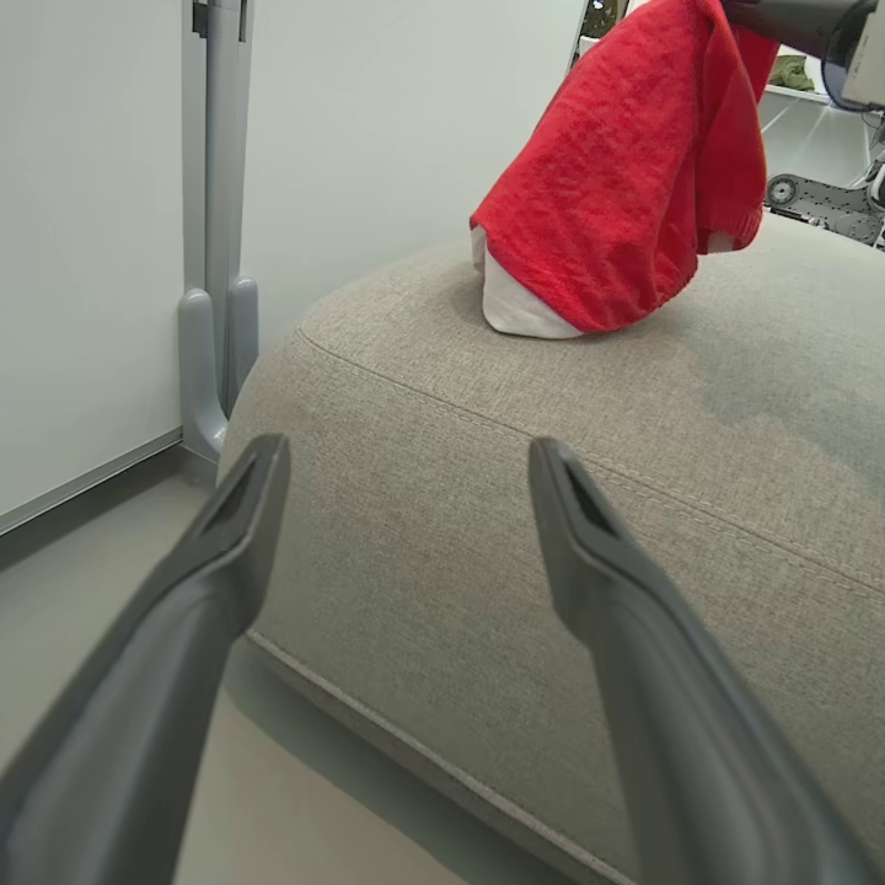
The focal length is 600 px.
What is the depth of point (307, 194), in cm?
69.9
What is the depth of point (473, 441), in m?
0.296
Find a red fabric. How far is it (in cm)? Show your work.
Position in the image: (632, 176)
Edge pixels: (556, 96), (750, 241)
Apparent size = √((750 − 556)² + (241 − 96)²) = 242 px
Actual size ≈ 13.3 cm
Depth = focal length × actual size ÷ apparent size = 600 × 13.3 ÷ 242 = 33.0 cm
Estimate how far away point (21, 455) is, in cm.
50.3
